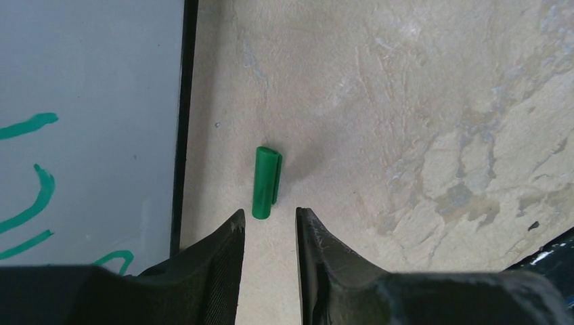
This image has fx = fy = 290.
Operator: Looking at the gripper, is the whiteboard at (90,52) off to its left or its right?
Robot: left
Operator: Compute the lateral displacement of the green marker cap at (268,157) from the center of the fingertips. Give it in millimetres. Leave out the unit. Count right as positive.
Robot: -4
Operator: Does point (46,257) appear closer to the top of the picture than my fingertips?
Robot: no
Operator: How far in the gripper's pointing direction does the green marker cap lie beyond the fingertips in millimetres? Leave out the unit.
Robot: 23
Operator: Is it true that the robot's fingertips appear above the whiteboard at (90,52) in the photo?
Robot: no
